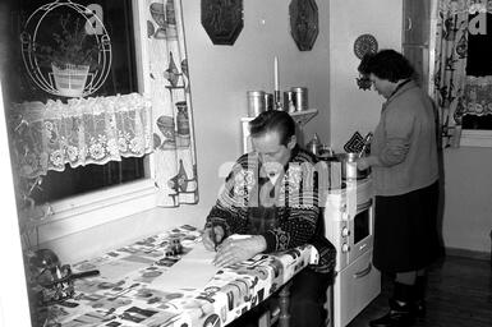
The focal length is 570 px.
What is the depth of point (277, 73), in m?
3.294
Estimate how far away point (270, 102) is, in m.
3.127
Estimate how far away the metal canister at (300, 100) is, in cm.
347.7
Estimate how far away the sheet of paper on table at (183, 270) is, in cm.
194.4
